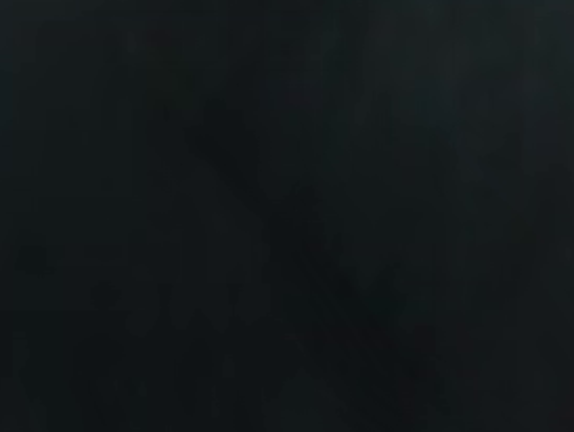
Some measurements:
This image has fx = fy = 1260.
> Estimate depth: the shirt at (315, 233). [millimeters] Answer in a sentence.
The depth is 231mm.
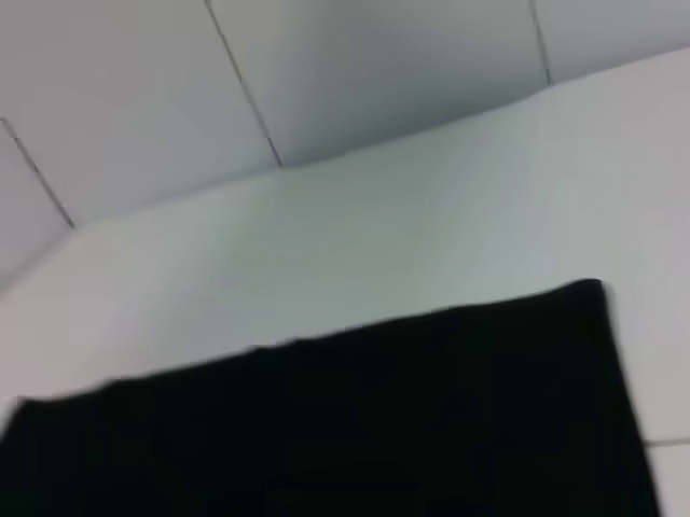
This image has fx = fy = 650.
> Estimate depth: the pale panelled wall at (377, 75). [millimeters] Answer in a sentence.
The depth is 846mm.
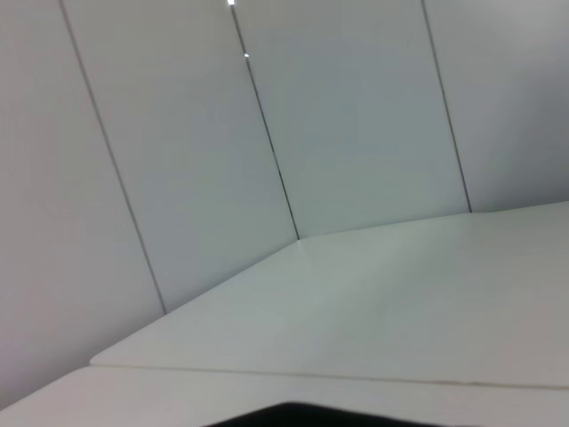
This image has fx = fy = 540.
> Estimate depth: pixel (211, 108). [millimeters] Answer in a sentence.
The depth is 1053mm.
